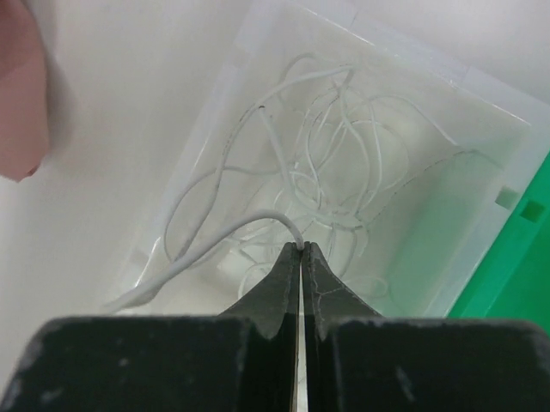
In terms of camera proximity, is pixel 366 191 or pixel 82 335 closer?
pixel 82 335

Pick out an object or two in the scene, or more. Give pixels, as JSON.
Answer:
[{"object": "white cable", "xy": [199, 249]}, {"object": "clear bin", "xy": [535, 113]}]

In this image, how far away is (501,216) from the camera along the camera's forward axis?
0.129 m

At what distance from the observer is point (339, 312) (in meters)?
0.078

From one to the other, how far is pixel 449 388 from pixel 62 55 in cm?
27.6

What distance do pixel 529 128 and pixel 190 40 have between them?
18.5 centimetres

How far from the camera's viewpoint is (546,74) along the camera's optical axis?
18.9 centimetres

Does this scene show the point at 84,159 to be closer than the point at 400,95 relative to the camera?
No

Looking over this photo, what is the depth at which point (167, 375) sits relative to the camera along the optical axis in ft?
0.105

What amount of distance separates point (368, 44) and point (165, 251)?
17.0cm

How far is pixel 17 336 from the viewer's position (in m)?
0.263

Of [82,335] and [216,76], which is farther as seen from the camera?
[216,76]

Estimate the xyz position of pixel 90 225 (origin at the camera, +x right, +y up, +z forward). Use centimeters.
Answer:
(-11.7, -1.2, 24.5)

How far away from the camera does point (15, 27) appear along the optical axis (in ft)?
0.741

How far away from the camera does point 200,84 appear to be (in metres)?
0.224

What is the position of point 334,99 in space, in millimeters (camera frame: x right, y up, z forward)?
(34, 61, 210)

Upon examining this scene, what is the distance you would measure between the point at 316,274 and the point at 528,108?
0.097 metres

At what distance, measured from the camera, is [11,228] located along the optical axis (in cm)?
25.6
